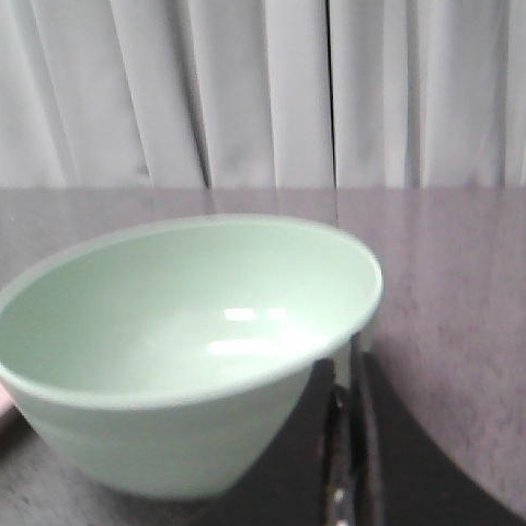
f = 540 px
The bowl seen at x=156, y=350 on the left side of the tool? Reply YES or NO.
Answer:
YES.
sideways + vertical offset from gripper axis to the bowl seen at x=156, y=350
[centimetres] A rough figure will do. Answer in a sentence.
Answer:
Move the gripper 12 cm to the left and 12 cm down.
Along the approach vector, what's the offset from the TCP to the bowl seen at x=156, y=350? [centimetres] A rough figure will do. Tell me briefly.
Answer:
Looks like 21 cm.
